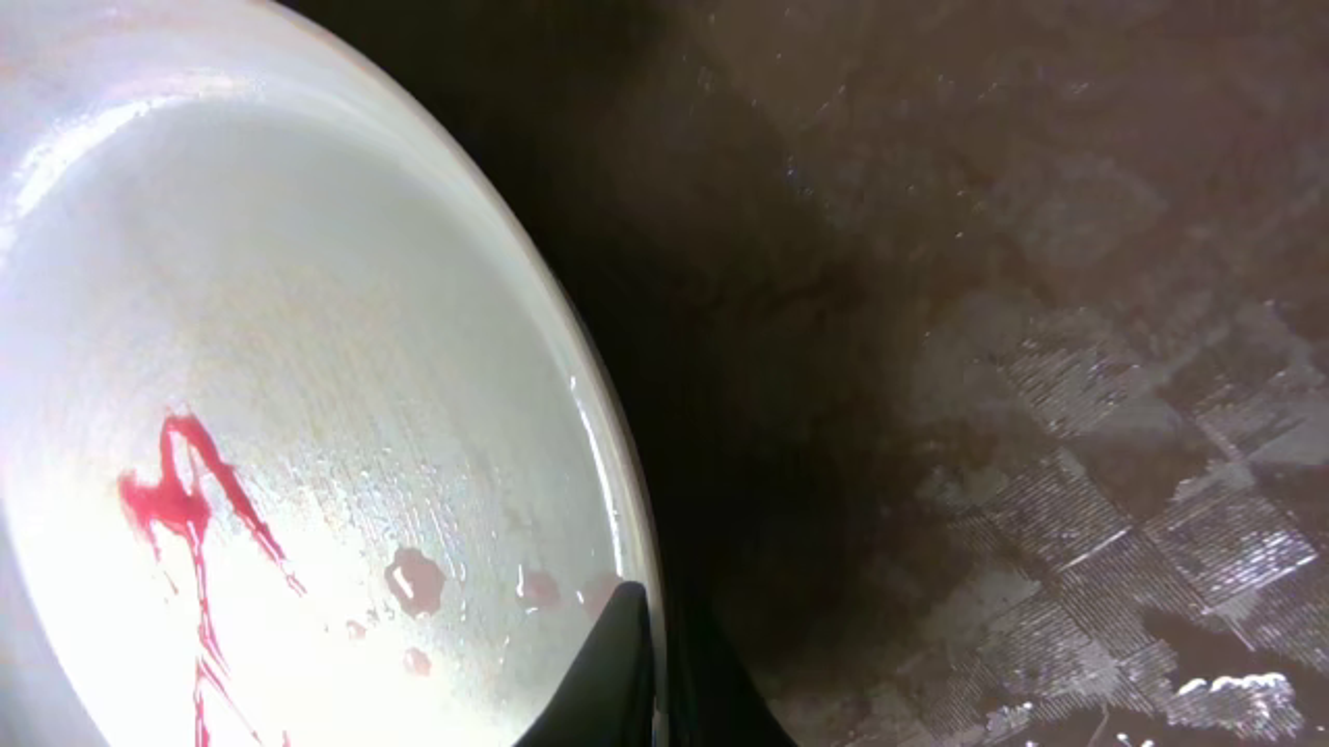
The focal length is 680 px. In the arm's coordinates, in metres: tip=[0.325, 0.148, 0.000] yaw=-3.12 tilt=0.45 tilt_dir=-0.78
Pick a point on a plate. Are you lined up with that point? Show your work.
Plate: pixel (374, 374)
Spot straight below the gripper: (670, 600)
Offset right in the image ≈ -0.049 m
Offset up in the image ≈ 0.033 m
Image right, in the arm's axes = (cos(yaw), sin(yaw)) = (cos(-3.12), sin(-3.12)) = (-1.000, -0.022)
Image up, in the arm's axes = (-sin(yaw), cos(yaw)) = (0.022, -1.000)
Move = offset right × image right + offset up × image up = -0.049 × (-1.000, -0.022) + 0.033 × (0.022, -1.000) = (0.050, -0.032) m
New position = tip + move = (0.325, 0.148) + (0.050, -0.032) = (0.375, 0.116) m
Distance to move = √(0.050² + (-0.032)²) = 0.059 m
Lined up (within 0.02 m)? 0.059 ≥ 0.02, so no
